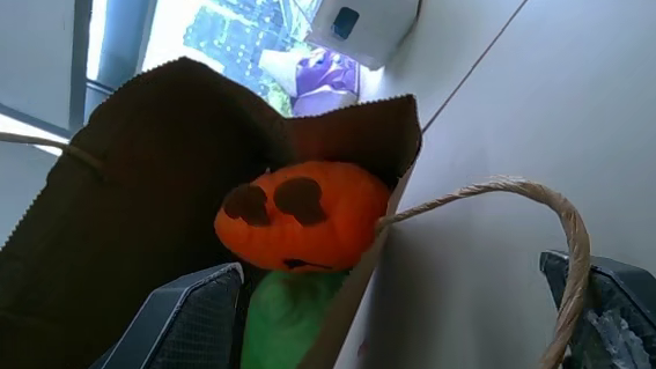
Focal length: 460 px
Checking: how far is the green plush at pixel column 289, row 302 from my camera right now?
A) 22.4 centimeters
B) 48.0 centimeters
A) 22.4 centimeters
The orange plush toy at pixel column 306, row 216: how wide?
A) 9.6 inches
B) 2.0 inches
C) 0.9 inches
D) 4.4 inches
B) 2.0 inches
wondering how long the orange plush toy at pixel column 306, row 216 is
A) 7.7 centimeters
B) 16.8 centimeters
A) 7.7 centimeters
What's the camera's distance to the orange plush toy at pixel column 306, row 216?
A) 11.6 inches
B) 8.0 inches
B) 8.0 inches
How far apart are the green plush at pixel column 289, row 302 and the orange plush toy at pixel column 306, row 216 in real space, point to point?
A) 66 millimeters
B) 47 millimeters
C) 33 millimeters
B) 47 millimeters
